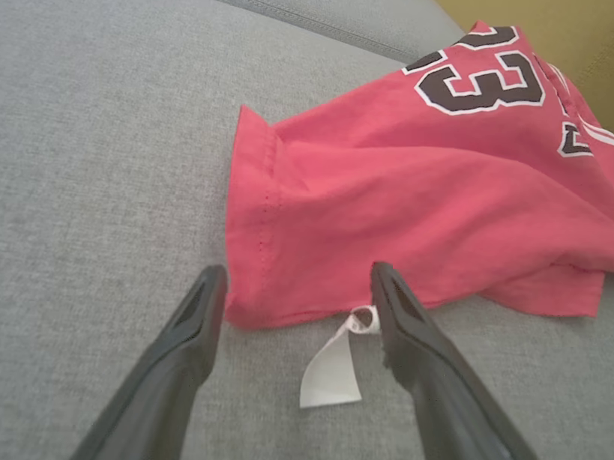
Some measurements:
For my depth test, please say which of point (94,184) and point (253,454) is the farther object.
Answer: Point (94,184) is the farther one.
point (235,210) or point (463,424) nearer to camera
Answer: Point (463,424) is closest.
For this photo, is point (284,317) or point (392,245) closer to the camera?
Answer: point (284,317)
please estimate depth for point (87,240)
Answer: 13.2 cm, roughly.
